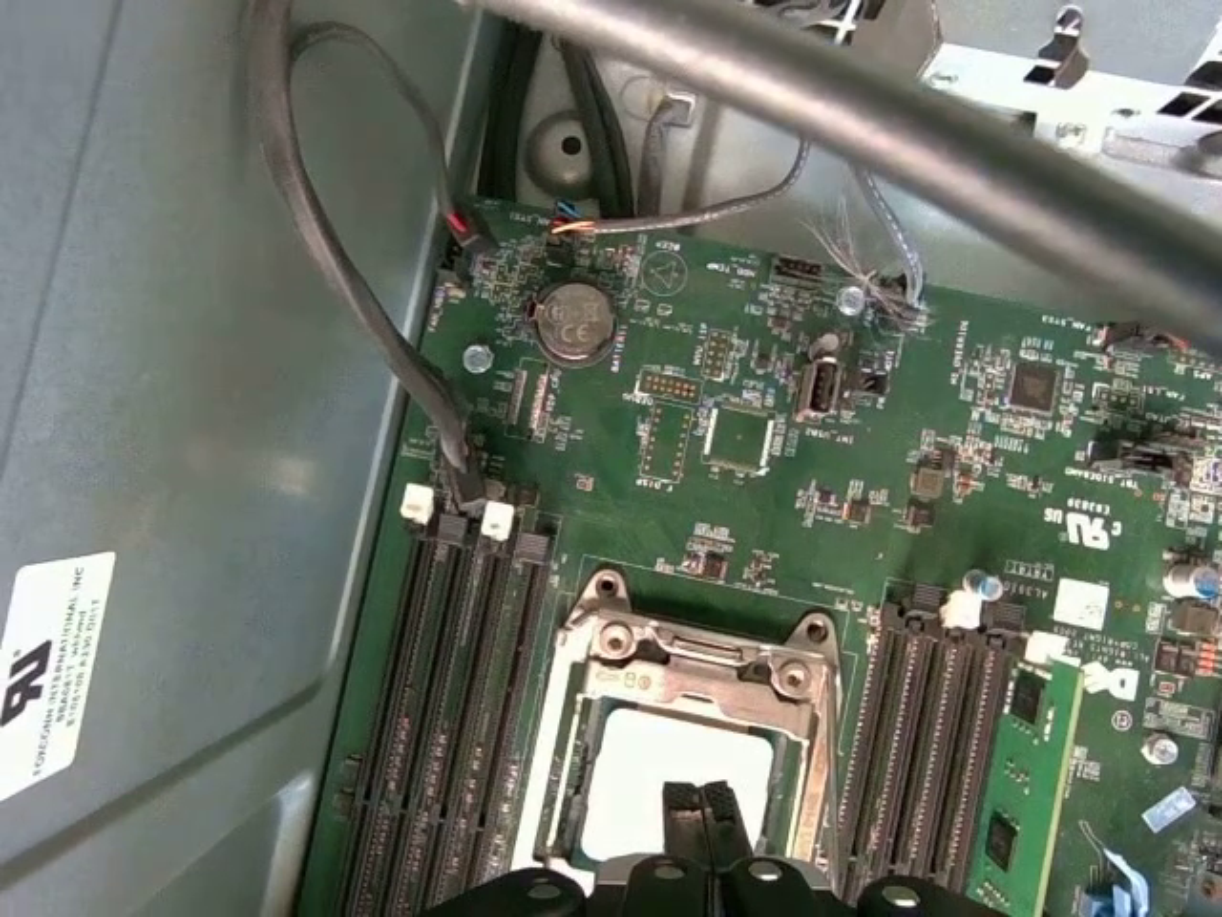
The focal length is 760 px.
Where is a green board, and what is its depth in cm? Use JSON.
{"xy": [669, 449], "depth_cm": 19.9}
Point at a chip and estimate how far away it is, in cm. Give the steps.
Position in the image: (1033, 386)
Opposite edges: (1030, 409), (1038, 363)
Apparent size = √((1038 − 1030)² + (409 − 363)²) = 47 px
Actual size ≈ 1.2 cm
Distance = focal length × actual size ÷ apparent size = 760 × 1.2 ÷ 47 = 19.4 cm
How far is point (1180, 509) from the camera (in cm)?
19.5
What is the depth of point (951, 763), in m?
0.190
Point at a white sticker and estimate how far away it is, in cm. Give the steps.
Position in the image: (1079, 606)
Opposite edges: (1054, 600), (1105, 608)
Apparent size = √((1105 − 1054)² + (608 − 600)²) = 52 px
Actual size ≈ 1.3 cm
Distance = focal length × actual size ÷ apparent size = 760 × 1.3 ÷ 52 = 19.0 cm
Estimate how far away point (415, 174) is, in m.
0.180
